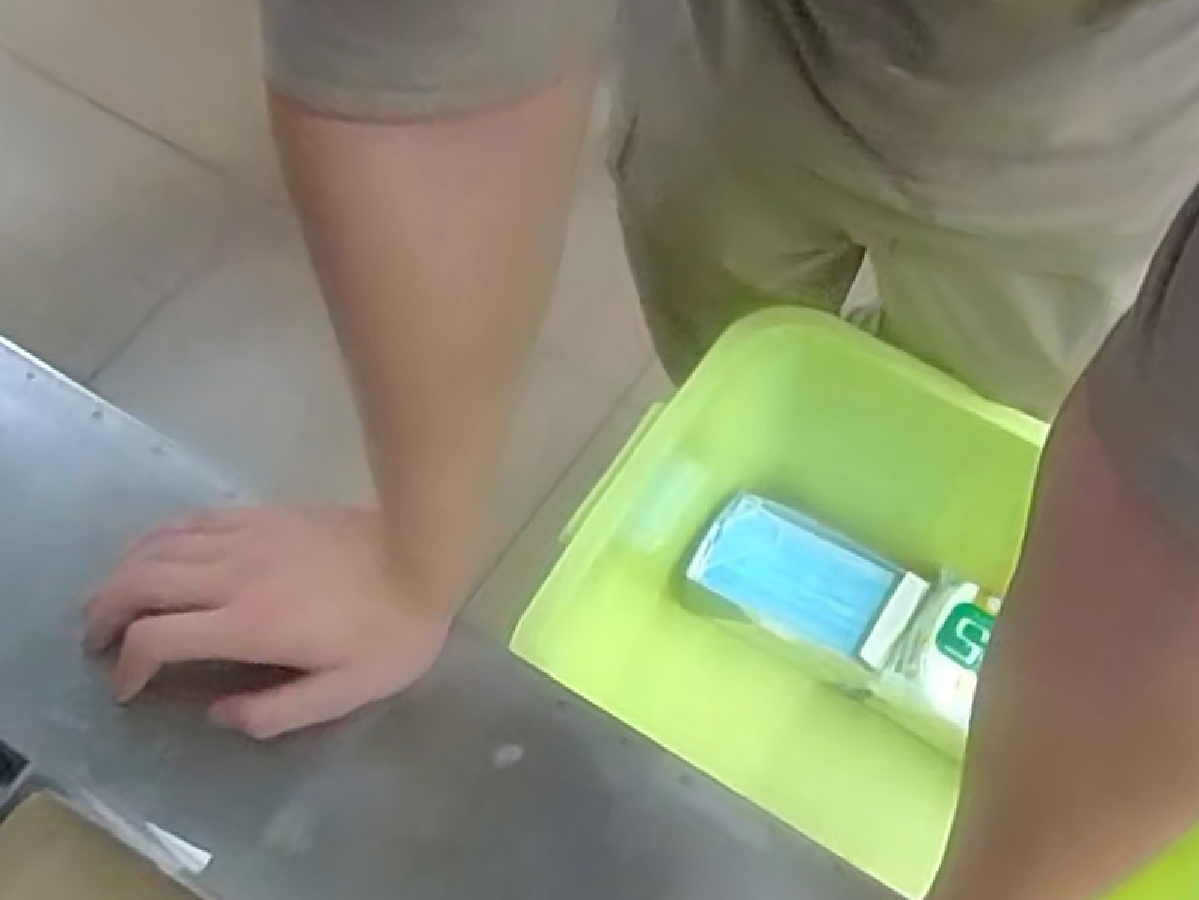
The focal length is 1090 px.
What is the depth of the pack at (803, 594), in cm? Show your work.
Edges: (700, 536), (901, 637)
Actual size ~ 19.1 cm
Size in the image = sqrt((901 - 700)**2 + (637 - 536)**2) = 225 px
Distance = focal length * actual size / size in the image = 1090 * 19.1 / 225 = 92.5 cm
